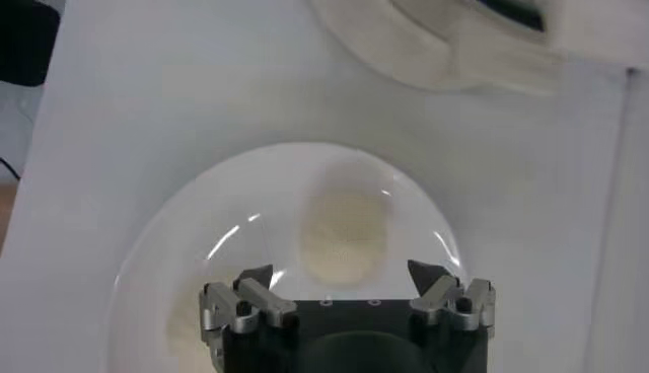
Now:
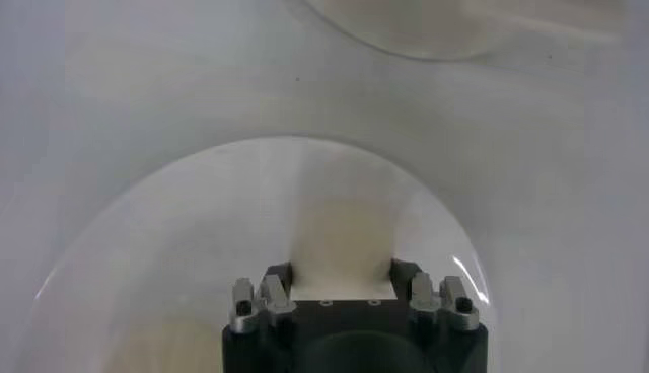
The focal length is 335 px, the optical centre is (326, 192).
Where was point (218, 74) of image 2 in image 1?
[261, 90]
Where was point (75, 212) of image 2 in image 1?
[145, 191]
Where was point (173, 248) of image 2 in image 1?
[221, 224]
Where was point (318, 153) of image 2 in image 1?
[337, 157]
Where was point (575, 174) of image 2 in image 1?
[535, 187]
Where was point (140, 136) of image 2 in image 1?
[198, 135]
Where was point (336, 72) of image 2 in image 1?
[351, 94]
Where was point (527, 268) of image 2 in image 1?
[494, 259]
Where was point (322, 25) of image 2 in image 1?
[343, 57]
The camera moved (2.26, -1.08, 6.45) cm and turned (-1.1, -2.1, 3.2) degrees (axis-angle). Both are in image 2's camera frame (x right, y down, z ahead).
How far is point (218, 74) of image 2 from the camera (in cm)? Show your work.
Match in image 1: (261, 90)
Lens distortion: small
Corrected for the turn = (261, 90) rotated by (1.1, 2.1, -3.2) degrees = (268, 87)
Shift in x = 268 - 218 = 50 px
Pixels from centre = 268 - 326 = -58 px
Depth = (focal length * move right - pixels from centre * move ahead) / shift = (335 * 2.26 - (-58) * 6.45) / 50 = (757.1 - (-374.1)) / 50 = 1131.2 / 50 = 22.6 cm
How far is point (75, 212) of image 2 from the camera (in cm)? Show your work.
Match in image 1: (145, 191)
Lens distortion: small
Corrected for the turn = (145, 191) rotated by (1.1, 2.1, -3.2) degrees = (161, 194)
Shift in x = 161 - 75 = 86 px
Pixels from centre = 161 - 326 = -165 px
Depth = (focal length * move right - pixels from centre * move ahead) / shift = (335 * 2.26 - (-165) * 6.45) / 86 = (757.1 - (-1064.25)) / 86 = 1821.35 / 86 = 21.2 cm
